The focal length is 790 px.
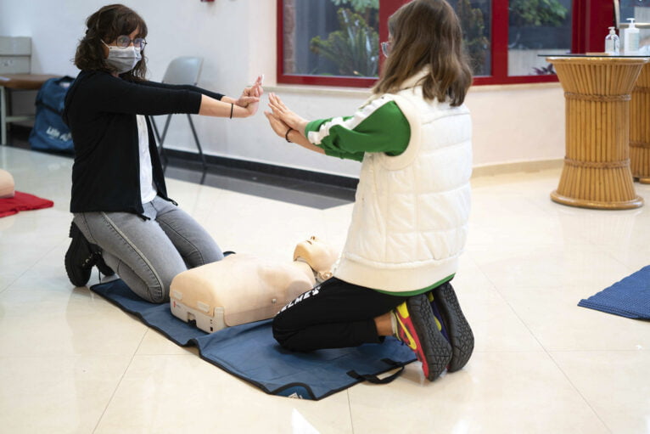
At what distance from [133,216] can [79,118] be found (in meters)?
0.43

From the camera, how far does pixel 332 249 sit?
341 centimetres

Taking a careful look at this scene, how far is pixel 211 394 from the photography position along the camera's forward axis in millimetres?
2352

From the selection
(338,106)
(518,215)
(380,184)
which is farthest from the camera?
(338,106)

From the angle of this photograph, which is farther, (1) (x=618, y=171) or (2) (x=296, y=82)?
(2) (x=296, y=82)

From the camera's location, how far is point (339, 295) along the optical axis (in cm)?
249

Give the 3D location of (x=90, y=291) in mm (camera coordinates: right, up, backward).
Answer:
(-989, -315, -3342)

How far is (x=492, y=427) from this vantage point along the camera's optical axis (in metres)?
2.15

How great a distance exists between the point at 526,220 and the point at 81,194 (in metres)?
2.65

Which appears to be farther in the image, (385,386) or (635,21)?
(635,21)

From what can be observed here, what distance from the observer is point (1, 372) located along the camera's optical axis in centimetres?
251

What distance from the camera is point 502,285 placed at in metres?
3.43

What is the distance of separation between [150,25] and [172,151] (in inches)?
45.2

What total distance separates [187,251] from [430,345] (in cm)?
135

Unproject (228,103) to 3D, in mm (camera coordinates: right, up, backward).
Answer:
(-388, 458, -3193)

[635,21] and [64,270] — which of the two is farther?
[635,21]

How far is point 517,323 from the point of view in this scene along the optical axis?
296 cm

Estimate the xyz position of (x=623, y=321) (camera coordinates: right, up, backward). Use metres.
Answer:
(1.12, -0.39, -2.98)

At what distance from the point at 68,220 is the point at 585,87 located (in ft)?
10.6

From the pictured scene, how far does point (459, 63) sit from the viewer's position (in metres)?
2.38

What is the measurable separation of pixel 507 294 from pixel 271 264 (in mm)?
1026

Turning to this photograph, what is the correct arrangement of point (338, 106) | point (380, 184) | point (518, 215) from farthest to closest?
point (338, 106)
point (518, 215)
point (380, 184)

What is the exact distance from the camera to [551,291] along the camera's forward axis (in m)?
3.34
